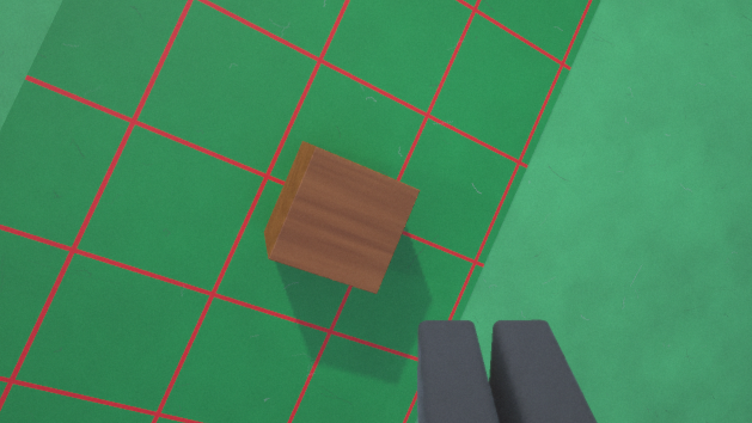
Up/down to aim the jaws at the point at (384, 379) (camera frame)	down
gripper-frame up/down to the point at (14, 23)	up: 2.5 in
the cube left-right relation to gripper	left
the point at (384, 379) distance to camera	9.6 in
